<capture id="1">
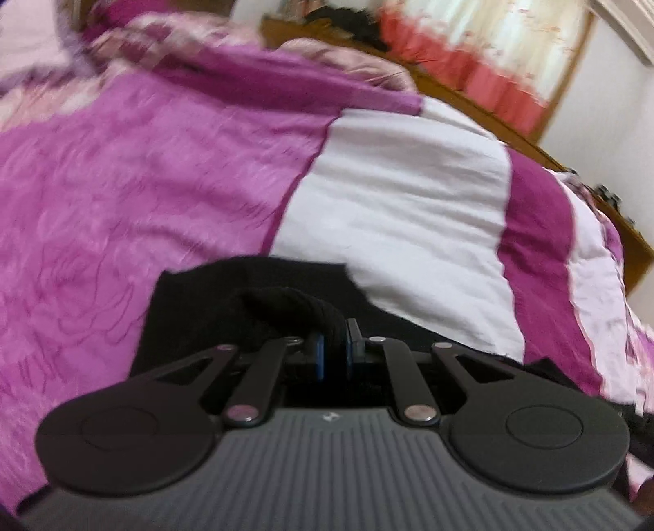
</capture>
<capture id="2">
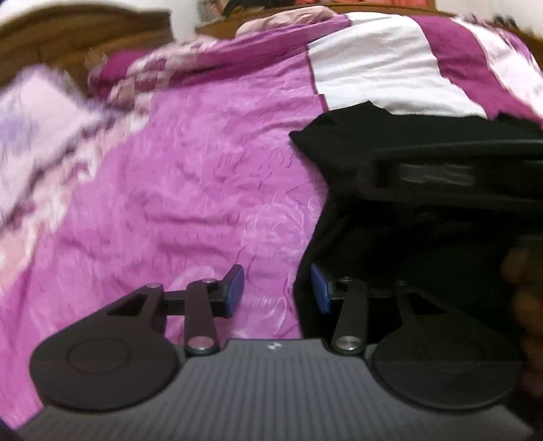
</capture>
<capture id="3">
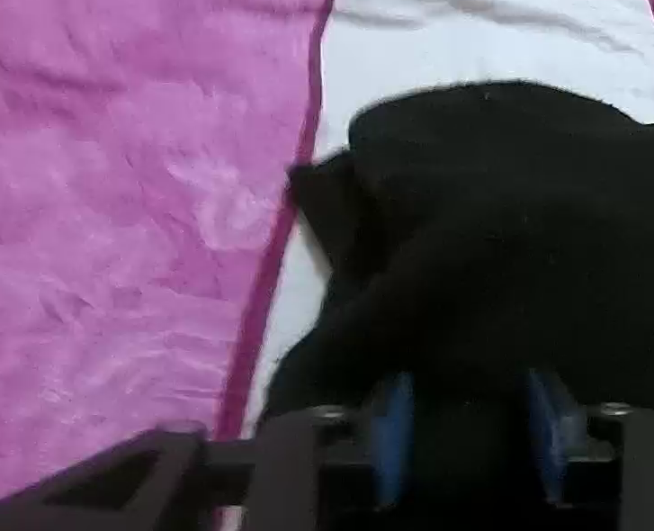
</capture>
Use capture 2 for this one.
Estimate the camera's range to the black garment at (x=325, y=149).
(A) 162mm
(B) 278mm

(B) 278mm

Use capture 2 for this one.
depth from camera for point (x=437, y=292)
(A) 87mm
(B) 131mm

(B) 131mm

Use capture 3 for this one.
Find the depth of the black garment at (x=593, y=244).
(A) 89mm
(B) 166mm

(B) 166mm

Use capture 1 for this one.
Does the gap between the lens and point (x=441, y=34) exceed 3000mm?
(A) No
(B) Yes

(A) No

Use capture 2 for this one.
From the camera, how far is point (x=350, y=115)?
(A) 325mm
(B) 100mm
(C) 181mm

(A) 325mm

